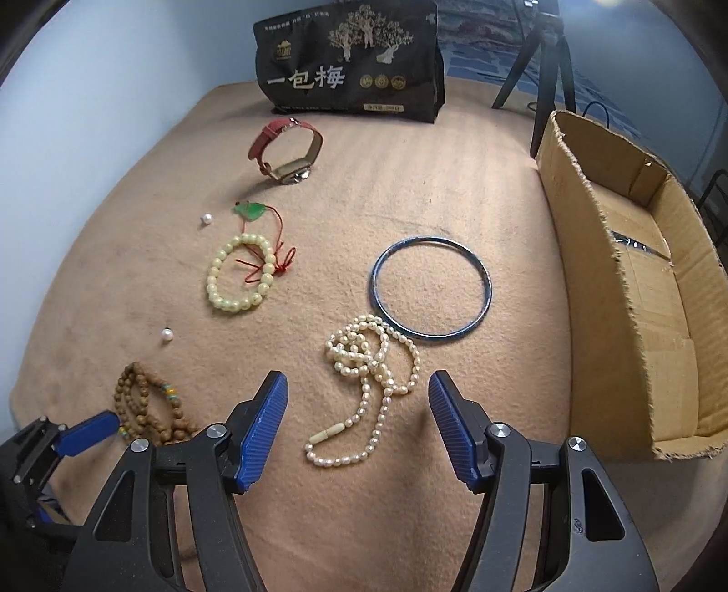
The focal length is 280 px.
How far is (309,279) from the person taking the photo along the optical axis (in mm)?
170

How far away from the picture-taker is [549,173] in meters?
0.17

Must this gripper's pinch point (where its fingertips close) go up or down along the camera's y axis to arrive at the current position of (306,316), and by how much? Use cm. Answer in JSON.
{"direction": "up", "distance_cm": 2.9}

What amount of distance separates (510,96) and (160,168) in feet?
1.78

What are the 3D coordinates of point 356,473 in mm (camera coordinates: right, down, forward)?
(-1, 81, 115)

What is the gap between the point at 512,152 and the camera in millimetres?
222

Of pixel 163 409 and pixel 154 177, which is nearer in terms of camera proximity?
pixel 163 409

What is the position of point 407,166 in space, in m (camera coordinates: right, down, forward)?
(0.042, -0.116, 0.216)

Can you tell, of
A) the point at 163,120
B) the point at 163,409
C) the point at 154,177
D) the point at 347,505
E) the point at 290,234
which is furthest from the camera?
the point at 163,120

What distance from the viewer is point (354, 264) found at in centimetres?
17.2

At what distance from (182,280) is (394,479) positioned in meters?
0.20

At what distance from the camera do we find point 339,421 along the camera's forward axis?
129 mm

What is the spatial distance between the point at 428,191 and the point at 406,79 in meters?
0.15

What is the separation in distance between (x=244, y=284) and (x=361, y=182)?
0.12 metres

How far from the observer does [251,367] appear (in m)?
0.15

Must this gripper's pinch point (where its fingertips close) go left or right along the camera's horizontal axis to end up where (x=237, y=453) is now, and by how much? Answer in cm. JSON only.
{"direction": "left", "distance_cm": 3.7}

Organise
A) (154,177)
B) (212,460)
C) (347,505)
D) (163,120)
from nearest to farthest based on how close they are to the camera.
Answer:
(212,460) → (347,505) → (154,177) → (163,120)

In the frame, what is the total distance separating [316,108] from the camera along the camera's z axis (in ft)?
0.95

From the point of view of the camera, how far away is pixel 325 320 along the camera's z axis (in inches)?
6.13

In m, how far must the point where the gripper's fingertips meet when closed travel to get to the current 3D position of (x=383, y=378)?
0.01

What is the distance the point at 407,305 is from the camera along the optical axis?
15.4 cm

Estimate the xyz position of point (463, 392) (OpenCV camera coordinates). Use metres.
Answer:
(0.052, 0.045, 0.128)

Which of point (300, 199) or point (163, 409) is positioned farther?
point (300, 199)

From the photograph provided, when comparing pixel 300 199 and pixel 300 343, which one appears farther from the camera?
pixel 300 199

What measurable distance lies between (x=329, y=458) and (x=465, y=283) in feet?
0.40

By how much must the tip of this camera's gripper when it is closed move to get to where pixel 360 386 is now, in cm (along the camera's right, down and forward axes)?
(0.0, 0.6, 0.7)

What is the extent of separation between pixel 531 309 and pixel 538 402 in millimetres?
54
